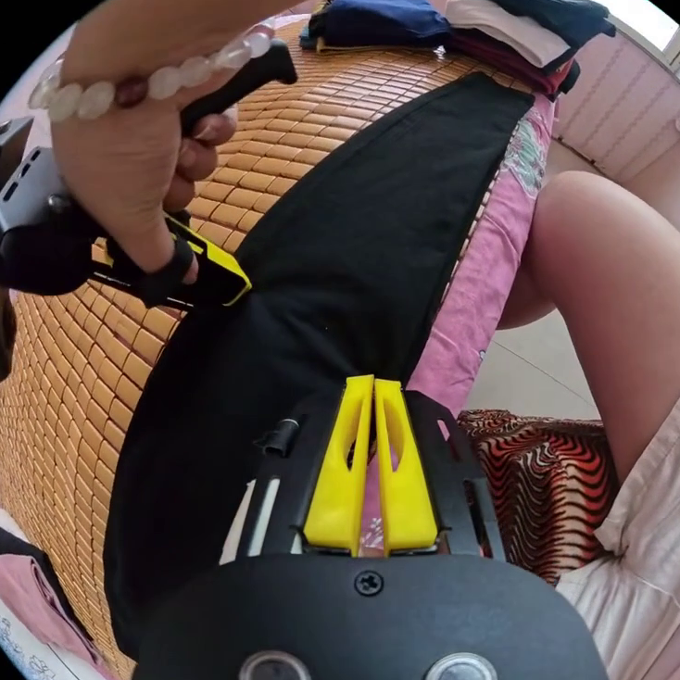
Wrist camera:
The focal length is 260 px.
So how far away from us is the point at (440, 169) in this picture?
=> 28.3 centimetres.
Taking depth into account, what's the distance between the point at (347, 344) and the point at (252, 223)?
=> 20.3 centimetres.
Can you measure the point at (584, 320) to the point at (258, 328)?
=> 40.8 centimetres.
